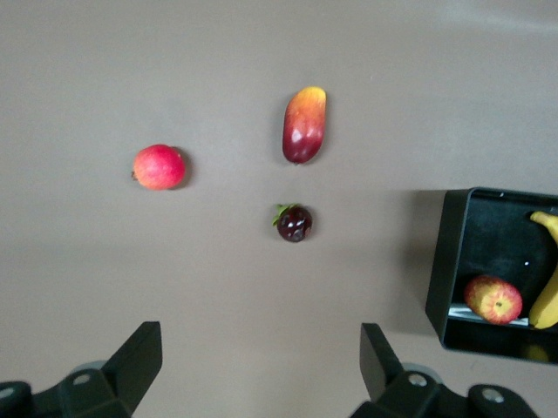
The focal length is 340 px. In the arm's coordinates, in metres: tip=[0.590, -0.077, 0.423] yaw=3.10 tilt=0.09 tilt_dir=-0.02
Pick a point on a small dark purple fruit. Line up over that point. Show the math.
Small dark purple fruit: at (293, 218)
Spot straight below the gripper: (296, 230)
Error right in the picture ≈ -0.005 m
Error up in the picture ≈ 0.020 m
Picture right, in the arm's axes = (cos(yaw), sin(yaw)) = (cos(3.10), sin(3.10)) = (-0.999, 0.042)
Picture up, in the arm's axes = (-sin(yaw), cos(yaw)) = (-0.042, -0.999)
Move = error right × picture right + error up × picture up = -0.005 × (-0.999, 0.042) + 0.020 × (-0.042, -0.999) = (0.004, -0.020) m
Target = tip + move = (0.590, -0.077) + (0.004, -0.020) = (0.594, -0.097) m
Distance to move = √(0.004² + (-0.020)²) = 0.02040 m
Already lined up (within 0.02 m)? 0.02040 ≥ 0.02, so no
